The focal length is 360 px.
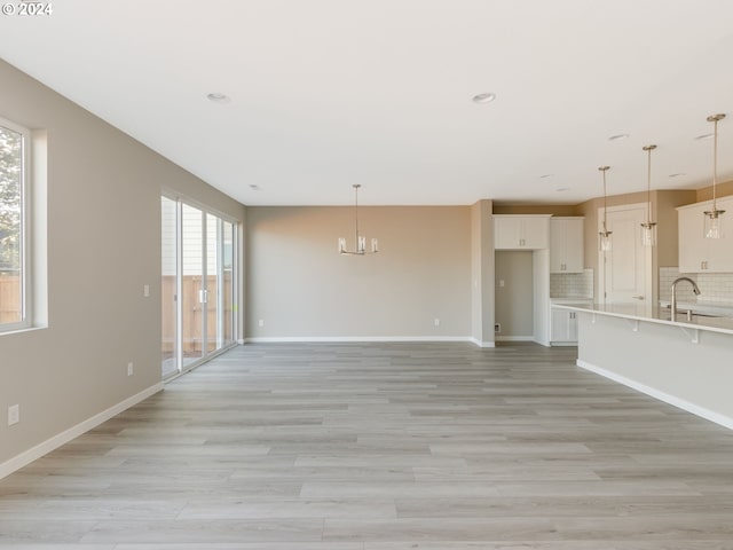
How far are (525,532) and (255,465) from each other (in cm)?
172

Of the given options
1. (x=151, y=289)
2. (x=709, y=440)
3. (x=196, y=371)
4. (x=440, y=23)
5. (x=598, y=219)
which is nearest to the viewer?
(x=440, y=23)

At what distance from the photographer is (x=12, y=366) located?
244cm

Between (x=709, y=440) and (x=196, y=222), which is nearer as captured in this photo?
(x=709, y=440)

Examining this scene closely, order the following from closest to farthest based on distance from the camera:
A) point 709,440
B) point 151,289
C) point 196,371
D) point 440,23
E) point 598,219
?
point 440,23, point 709,440, point 151,289, point 196,371, point 598,219

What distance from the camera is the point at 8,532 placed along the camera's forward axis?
1.89 meters

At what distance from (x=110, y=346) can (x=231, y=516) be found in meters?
2.26

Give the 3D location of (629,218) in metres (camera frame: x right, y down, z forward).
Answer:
(4.46, -0.96, 6.18)

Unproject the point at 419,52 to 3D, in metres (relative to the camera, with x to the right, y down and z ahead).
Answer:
(0.33, -1.40, 2.28)

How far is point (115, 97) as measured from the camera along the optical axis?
9.47 ft

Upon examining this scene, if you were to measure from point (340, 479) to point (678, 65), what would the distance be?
11.6 feet

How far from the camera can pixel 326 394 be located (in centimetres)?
404

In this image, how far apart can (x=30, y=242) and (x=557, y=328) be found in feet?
24.1

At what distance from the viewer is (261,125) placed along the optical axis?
3.40 metres

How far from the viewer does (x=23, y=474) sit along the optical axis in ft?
7.89

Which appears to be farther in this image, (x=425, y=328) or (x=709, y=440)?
(x=425, y=328)

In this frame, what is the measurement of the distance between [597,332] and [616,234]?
2.36 metres

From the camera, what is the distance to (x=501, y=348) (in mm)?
6508

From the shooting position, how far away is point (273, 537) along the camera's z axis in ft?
6.05

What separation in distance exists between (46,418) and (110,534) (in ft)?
4.52

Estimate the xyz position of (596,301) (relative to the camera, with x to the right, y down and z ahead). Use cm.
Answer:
(416, 49, 660)

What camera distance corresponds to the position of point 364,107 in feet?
9.91
